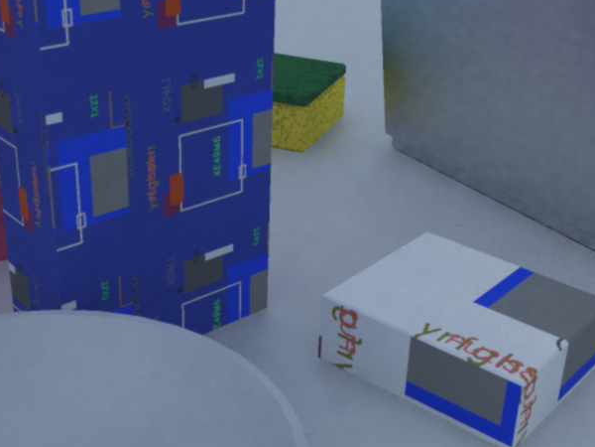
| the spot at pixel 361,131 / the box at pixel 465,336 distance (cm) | 26.2 |
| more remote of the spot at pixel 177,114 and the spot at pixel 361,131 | spot at pixel 361,131 |
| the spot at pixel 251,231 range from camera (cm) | 37.7 |
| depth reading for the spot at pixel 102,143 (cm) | 31.7 |
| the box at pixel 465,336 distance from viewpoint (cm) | 33.4 |
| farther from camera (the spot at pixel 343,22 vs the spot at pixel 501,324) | spot at pixel 343,22 |
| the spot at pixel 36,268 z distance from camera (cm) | 33.7 |
